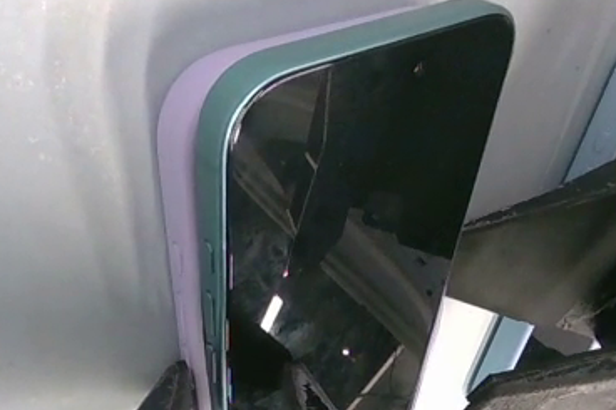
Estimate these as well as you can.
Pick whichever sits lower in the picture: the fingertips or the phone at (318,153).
The fingertips.

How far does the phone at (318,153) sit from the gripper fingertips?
0.06 metres.

